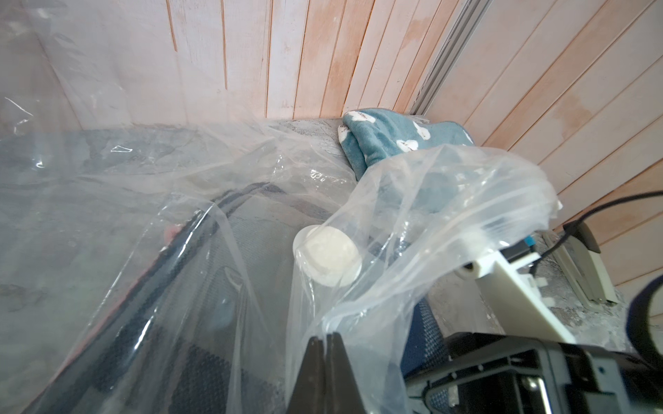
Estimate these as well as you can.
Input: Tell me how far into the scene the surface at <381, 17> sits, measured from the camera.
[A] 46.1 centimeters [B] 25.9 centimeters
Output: A
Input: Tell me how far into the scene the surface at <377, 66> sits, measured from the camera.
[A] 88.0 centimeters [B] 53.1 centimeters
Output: B
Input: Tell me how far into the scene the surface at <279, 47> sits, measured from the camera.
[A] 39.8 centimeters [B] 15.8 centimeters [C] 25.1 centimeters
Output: A
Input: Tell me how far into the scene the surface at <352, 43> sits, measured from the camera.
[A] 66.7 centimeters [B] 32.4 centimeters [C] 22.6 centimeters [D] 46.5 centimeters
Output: D
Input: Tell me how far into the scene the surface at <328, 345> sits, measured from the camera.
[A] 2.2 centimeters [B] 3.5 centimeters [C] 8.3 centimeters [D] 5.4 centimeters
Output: C
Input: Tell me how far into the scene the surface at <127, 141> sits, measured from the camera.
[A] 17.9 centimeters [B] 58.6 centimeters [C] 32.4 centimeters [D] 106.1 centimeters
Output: C
